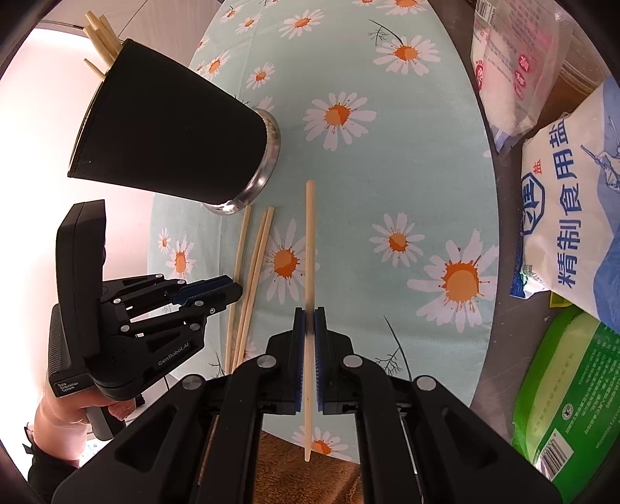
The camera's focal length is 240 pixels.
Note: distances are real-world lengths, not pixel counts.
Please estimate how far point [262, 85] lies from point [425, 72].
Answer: About 7 inches.
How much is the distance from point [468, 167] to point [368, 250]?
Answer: About 4 inches.
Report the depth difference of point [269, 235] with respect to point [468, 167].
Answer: About 3 inches.
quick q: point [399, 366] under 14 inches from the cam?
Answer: Yes.
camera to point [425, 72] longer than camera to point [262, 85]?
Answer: No.
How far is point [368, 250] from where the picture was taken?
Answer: About 6 inches.
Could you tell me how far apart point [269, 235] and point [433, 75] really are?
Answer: About 8 inches.
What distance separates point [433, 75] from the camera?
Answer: About 5 inches.
